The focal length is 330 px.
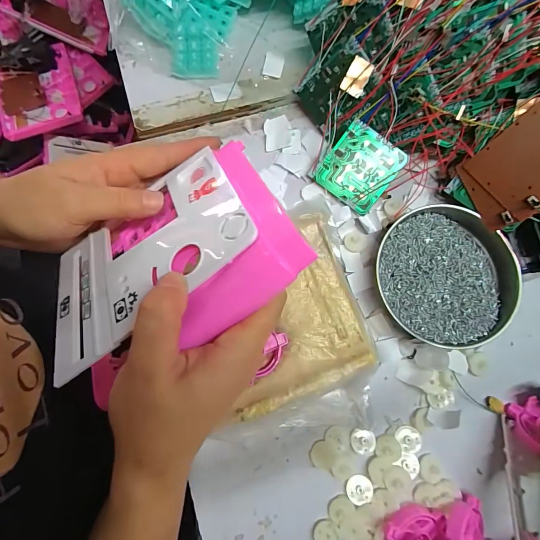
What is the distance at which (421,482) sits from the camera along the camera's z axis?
302mm

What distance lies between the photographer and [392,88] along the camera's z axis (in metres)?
0.313

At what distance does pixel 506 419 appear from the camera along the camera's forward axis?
30.7 centimetres

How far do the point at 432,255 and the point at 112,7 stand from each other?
0.399 metres

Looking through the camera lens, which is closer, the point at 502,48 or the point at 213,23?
the point at 502,48

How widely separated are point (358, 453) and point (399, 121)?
0.318m

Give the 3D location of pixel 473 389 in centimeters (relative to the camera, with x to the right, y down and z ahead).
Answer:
(19.7, 11.5, 31.7)

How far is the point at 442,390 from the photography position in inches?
12.22

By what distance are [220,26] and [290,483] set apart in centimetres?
47.3

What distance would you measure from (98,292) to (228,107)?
24.6 centimetres

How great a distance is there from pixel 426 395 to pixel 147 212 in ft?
0.973

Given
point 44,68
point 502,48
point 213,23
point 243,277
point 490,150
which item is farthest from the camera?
point 44,68

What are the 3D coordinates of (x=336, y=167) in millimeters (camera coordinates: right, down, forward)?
(69, -106, 339)

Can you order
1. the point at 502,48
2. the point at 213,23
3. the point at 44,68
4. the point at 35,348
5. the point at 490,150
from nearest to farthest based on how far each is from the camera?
the point at 35,348
the point at 502,48
the point at 490,150
the point at 213,23
the point at 44,68

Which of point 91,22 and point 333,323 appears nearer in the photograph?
point 333,323

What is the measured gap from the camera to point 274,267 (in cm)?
17.4

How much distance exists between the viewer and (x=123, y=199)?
21.7 centimetres

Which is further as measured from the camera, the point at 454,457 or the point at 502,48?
the point at 454,457

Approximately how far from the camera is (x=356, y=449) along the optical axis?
301mm

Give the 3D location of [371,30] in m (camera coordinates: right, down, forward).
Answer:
(0.093, -0.221, 0.303)

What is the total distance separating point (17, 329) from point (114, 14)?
1.031 ft

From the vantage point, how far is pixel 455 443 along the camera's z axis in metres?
0.308

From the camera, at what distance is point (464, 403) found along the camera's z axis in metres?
0.315
